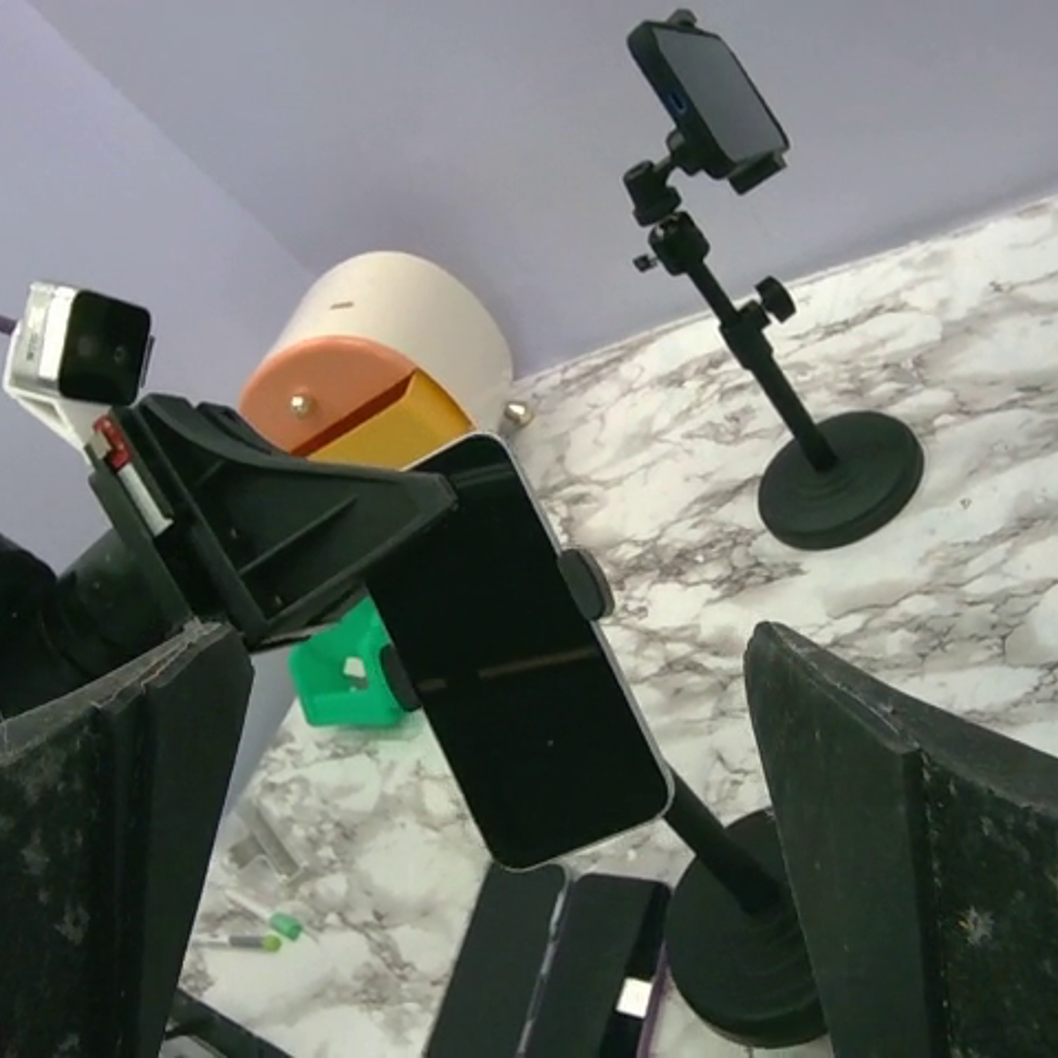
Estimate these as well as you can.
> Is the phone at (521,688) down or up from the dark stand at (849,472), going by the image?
down
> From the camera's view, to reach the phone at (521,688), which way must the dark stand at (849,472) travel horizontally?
left
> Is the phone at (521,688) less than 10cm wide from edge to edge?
yes
